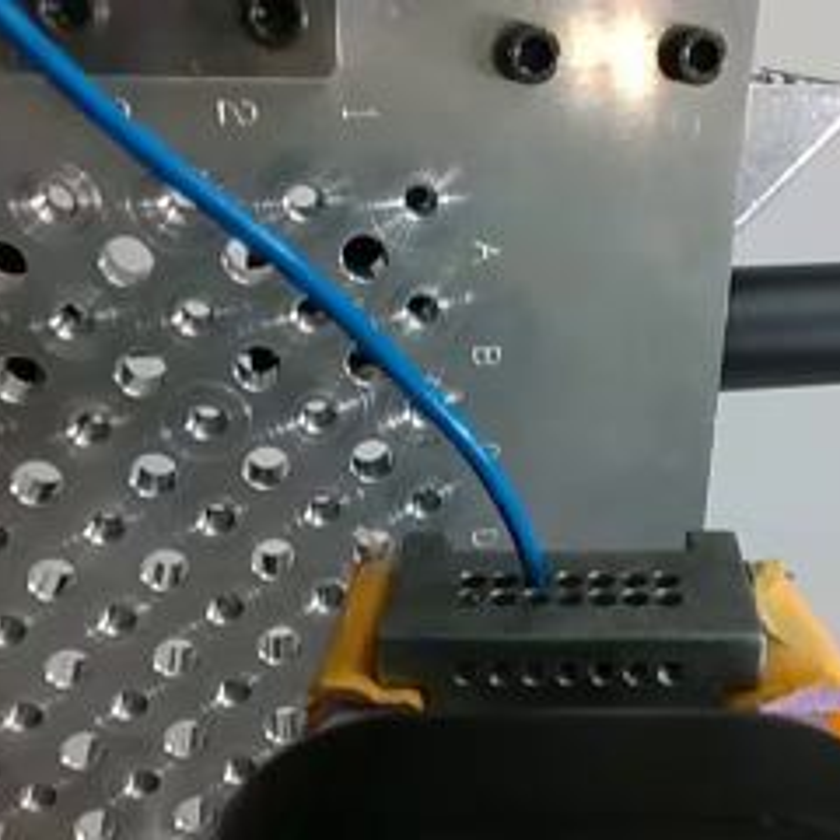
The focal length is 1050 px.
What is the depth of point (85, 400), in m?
0.19
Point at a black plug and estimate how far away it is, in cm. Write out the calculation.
Location: (575, 607)
Edges: (379, 619), (757, 619)
Size in pixels = 757 - 379 = 378 px
True size ≈ 4.0 cm
Depth = focal length × true size / size in pixels = 1050 × 4.0 / 378 = 11.1 cm
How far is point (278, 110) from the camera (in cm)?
17.7
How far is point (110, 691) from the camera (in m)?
0.21
